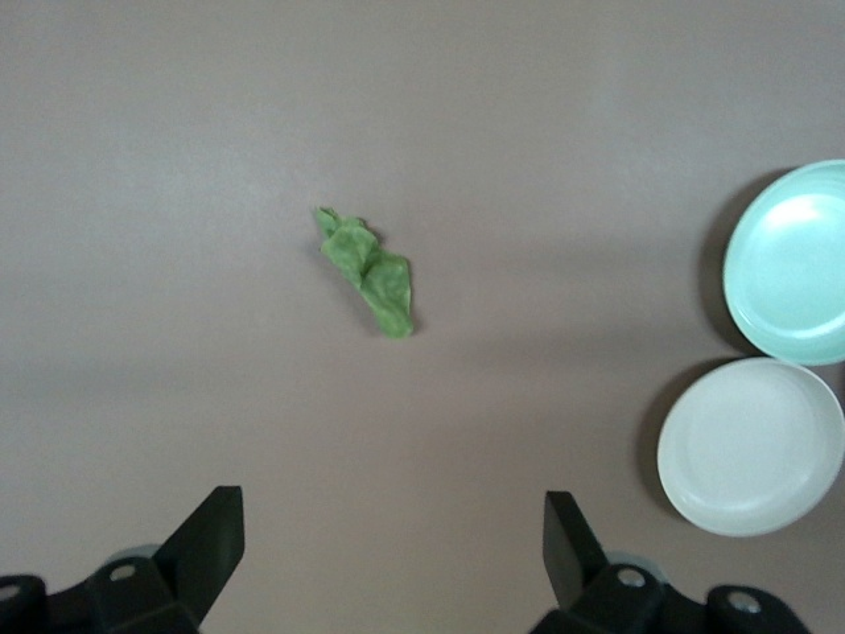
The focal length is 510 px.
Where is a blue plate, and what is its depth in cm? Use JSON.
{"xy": [784, 258], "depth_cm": 51.2}
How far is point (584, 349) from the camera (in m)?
0.532
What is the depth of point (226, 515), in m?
0.140
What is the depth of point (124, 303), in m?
0.509
